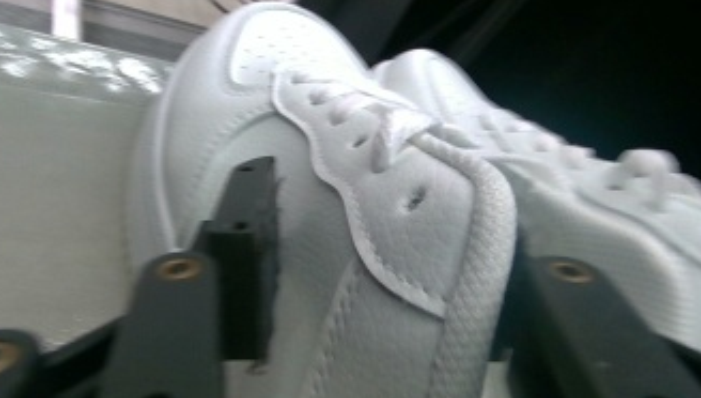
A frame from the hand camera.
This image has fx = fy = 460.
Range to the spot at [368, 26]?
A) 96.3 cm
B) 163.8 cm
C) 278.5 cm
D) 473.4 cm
B
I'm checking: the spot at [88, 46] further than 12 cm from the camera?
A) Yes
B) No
A
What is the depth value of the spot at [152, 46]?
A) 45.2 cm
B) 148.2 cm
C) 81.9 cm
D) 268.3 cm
B
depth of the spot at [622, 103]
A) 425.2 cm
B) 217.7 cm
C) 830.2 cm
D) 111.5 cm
D
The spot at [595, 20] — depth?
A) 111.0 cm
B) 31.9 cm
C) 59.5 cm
A
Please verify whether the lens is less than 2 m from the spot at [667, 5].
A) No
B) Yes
B
